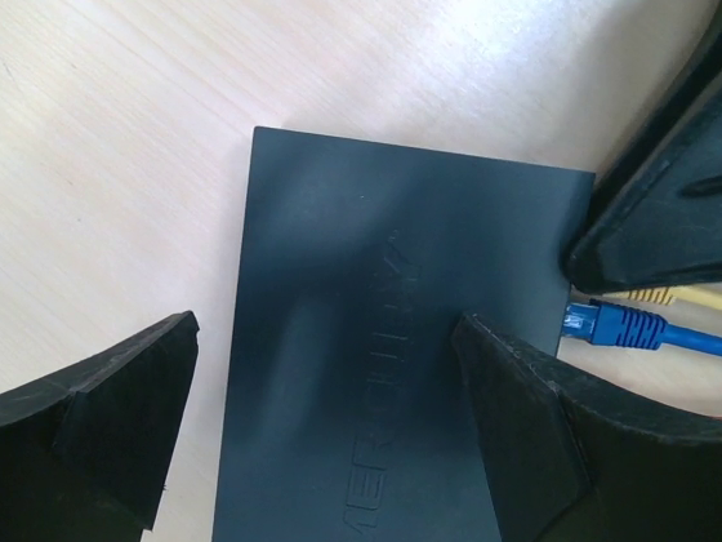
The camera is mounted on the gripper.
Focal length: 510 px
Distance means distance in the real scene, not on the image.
Q1. need distance the spot at pixel (x=295, y=436) to the spot at pixel (x=221, y=102)
Reply in plain English.
A1. Straight line: 114 mm.

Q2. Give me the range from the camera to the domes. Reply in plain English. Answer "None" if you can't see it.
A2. None

Q3. what is the distance from camera to the spot at pixel (x=307, y=26) minus the distance to the spot at pixel (x=555, y=525)
Reply in plain English.
A3. Approximately 78 mm.

Q4. What distance is the blue plug from the camera at? Reply in plain English. Answer "None" if you can't see it.
A4. About 142 mm.

